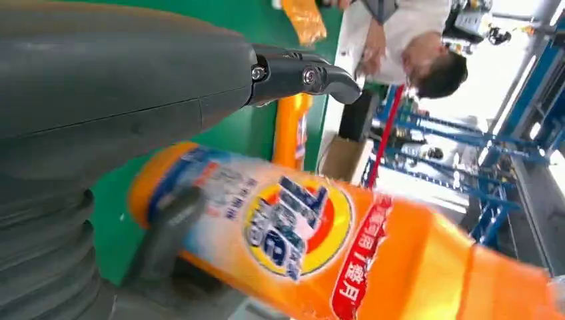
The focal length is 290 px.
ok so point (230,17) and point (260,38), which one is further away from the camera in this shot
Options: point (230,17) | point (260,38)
point (260,38)
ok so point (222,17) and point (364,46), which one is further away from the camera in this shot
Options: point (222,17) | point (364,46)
point (364,46)
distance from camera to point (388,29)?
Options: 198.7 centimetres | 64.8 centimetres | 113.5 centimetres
113.5 centimetres
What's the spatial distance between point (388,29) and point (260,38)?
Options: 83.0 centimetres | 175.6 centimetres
83.0 centimetres
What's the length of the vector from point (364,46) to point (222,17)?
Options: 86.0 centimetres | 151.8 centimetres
86.0 centimetres
